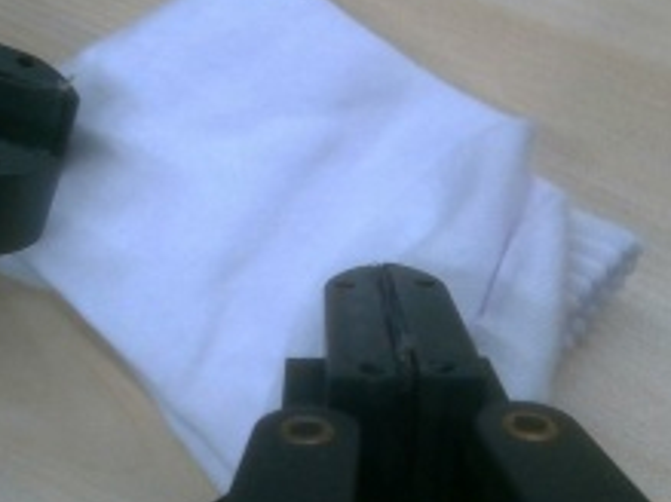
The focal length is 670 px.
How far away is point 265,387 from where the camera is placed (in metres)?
0.099

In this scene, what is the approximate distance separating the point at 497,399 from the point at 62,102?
102 millimetres

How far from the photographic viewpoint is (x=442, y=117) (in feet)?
0.364

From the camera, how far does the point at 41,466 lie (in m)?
0.142

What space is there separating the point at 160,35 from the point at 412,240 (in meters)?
0.081

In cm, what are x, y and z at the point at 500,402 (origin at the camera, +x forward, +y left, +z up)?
(7.2, -1.8, -1.6)

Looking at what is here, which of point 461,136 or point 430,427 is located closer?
point 430,427

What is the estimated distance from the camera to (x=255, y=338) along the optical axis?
0.103m

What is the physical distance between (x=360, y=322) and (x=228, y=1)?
0.092 meters

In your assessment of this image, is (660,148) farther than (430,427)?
Yes

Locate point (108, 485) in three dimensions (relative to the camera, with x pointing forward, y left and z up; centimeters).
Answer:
(13.8, 4.8, -5.0)

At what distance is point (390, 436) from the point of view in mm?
73

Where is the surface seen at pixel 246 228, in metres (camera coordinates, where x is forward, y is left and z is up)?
(0.112, 0.015, 0.004)

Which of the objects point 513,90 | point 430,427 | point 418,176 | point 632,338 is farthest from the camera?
point 513,90

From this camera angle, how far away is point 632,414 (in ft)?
0.408

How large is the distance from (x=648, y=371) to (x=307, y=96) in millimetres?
82

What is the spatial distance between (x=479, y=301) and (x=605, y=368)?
49mm

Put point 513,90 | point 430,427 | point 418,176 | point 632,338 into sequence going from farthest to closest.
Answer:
point 513,90 → point 632,338 → point 418,176 → point 430,427

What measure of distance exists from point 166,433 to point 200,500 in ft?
0.053

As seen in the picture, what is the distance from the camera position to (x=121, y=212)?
132 mm

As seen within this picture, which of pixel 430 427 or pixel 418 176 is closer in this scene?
pixel 430 427

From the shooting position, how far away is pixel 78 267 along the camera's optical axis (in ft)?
0.426

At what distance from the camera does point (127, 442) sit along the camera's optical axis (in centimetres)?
14.0
